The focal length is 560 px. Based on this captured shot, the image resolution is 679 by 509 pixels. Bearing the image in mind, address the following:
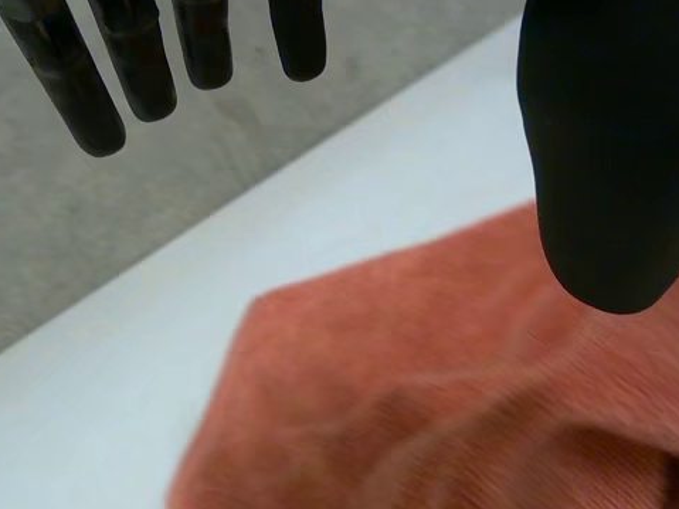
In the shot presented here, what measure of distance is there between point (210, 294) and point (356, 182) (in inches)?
7.63

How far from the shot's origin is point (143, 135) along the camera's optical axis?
675mm

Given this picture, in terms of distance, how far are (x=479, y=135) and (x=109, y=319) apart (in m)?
0.420

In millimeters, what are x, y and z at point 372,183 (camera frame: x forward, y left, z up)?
(564, -32, 72)

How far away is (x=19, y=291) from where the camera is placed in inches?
25.41

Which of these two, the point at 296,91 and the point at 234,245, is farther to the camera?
the point at 296,91

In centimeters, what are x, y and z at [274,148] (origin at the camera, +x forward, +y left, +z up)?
(76.1, 9.0, 14.7)

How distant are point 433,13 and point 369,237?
0.521 m

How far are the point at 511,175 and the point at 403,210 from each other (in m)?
0.090

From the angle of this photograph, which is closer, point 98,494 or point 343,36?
point 98,494

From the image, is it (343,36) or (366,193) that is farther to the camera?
(343,36)

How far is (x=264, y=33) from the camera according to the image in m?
0.718

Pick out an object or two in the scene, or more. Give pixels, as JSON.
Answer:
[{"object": "towel", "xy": [471, 423]}]

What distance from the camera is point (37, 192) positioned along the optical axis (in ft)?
2.069

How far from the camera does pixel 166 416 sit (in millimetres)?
370

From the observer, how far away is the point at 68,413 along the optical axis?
0.437 metres

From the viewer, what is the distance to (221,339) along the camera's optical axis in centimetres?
42.6

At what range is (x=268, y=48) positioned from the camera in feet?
2.381
